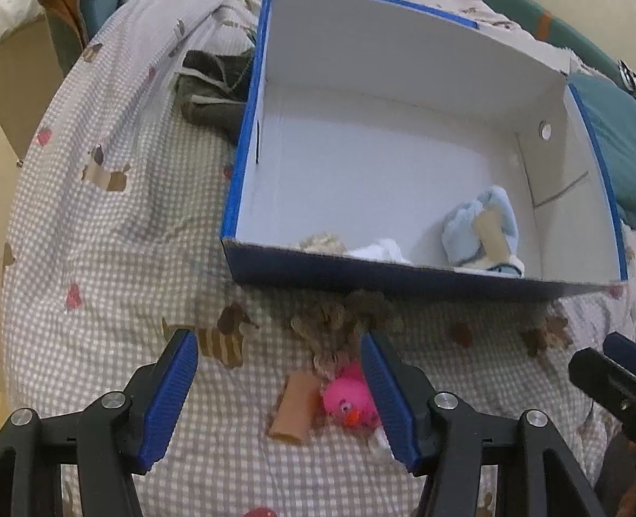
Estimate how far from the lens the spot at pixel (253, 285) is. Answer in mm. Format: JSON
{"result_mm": 255}
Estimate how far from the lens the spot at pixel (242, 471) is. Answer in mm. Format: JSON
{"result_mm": 164}
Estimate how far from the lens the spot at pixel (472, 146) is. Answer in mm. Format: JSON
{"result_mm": 346}
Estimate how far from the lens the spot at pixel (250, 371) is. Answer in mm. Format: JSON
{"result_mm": 218}
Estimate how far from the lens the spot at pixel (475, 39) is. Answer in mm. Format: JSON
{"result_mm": 244}
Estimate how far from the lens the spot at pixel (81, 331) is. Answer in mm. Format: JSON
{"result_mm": 206}
